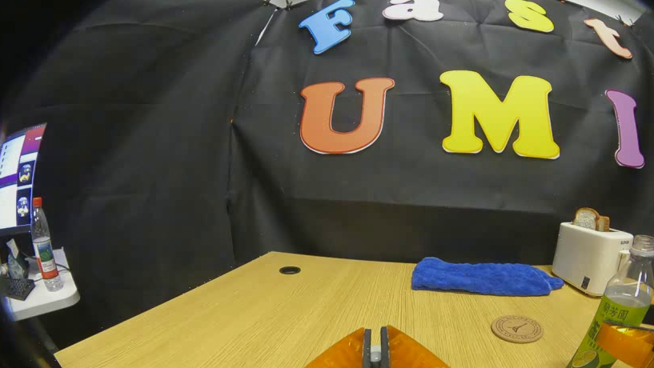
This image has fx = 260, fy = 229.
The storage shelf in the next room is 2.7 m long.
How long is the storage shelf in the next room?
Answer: 2.7 m
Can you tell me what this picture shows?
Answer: An orange-fingered gripper faces a wooden table with a blue cloth, a round coaster, a white toaster holding bread and a bottle, in front of a black backdrop with colourful letters.
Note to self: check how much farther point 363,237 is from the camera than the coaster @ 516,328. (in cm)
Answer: 48.8 centimeters
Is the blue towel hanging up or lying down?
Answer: lying on the table
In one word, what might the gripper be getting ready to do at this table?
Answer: grasping
